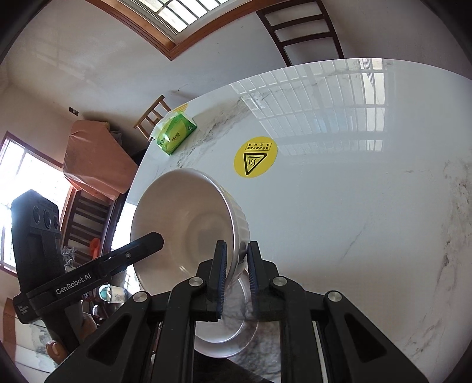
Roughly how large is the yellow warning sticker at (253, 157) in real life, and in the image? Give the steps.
Actual size: about 9.6 cm
Endpoints: (235, 170), (275, 143)
Size in the image = sqrt((275 - 235)^2 + (170 - 143)^2) = 48 px
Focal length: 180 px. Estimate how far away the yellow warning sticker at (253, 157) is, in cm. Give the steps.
Depth = focal length * actual size / size in the image = 180 * 9.6 / 48 = 36.0 cm
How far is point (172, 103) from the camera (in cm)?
137.4
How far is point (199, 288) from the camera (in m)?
0.07
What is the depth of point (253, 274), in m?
0.08
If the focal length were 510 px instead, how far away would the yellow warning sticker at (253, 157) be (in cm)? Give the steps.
Depth = focal length * actual size / size in the image = 510 * 9.6 / 48 = 102.0 cm
